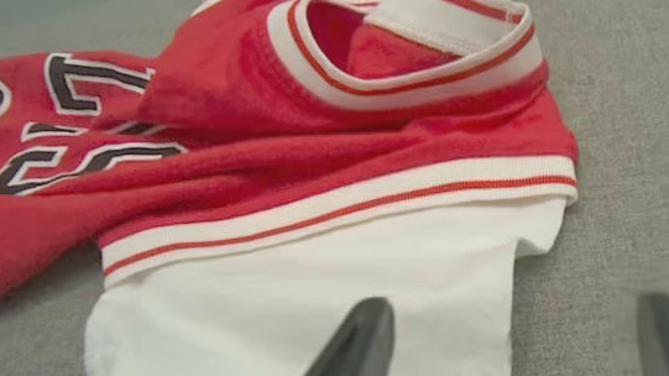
Question: From this vantage point, how far off is pixel (366,241) in cm?
Answer: I'd estimate 20.6 cm.

Question: Out of pixel (638,178) and pixel (29,283), which is closer in?
Answer: Pixel (638,178) is closer.

Question: For this image, determine the depth of pixel (359,125). Measure in cm.
Answer: Maybe 24.0 cm.

Question: Is the distance from the camera to pixel (229,63) smaller than the distance from the camera to pixel (68,97)? Write 1 for yes and 0 for no.
Answer: 1

Question: Now find how far pixel (564,52) is from pixel (359,125). Measure in cm.
Answer: It comes to 10.1 cm.

Question: Using depth, how far is pixel (638,178) from pixel (68,97) in cm?
Answer: I get 23.2 cm.

Question: Under 50 cm from the camera, pixel (564,52)? Write 1 for yes and 0 for no.
Answer: 1

